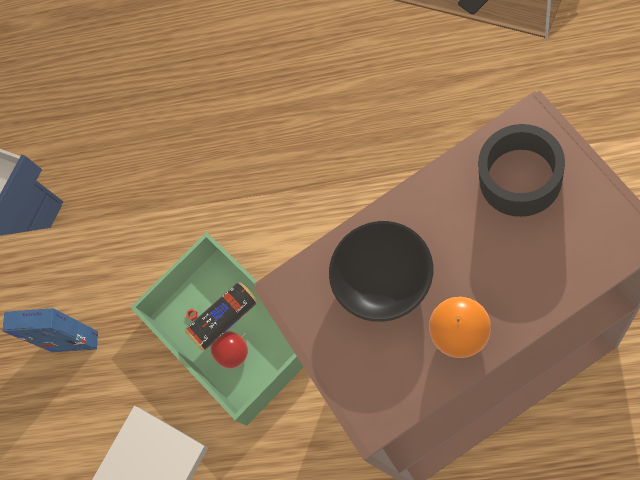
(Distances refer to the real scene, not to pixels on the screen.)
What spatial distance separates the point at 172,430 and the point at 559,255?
85.8cm

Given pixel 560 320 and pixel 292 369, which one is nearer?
pixel 560 320

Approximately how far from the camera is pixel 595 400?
145.5 cm

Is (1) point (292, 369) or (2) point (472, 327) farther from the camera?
(1) point (292, 369)

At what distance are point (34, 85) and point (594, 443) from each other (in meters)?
2.280

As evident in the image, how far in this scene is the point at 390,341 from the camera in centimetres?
99.0

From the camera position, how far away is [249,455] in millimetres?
1543

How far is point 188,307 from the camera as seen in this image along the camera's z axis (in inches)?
65.27

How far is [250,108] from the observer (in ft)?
9.059

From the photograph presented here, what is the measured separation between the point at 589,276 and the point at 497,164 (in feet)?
0.568

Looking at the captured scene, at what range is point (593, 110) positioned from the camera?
252.3 centimetres

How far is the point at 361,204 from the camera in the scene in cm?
165.9

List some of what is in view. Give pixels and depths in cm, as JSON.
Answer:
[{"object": "can", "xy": [221, 316], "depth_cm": 153.1}, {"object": "box", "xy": [50, 330], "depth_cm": 152.0}]

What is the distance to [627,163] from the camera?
1579 mm

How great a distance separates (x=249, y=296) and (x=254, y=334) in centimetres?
10.2

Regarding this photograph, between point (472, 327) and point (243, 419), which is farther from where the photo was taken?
point (243, 419)

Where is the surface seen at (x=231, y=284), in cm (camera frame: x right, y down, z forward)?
(-17.1, 8.6, 165.6)

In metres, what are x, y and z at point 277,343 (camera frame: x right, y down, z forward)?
(-0.079, 0.193, 1.598)
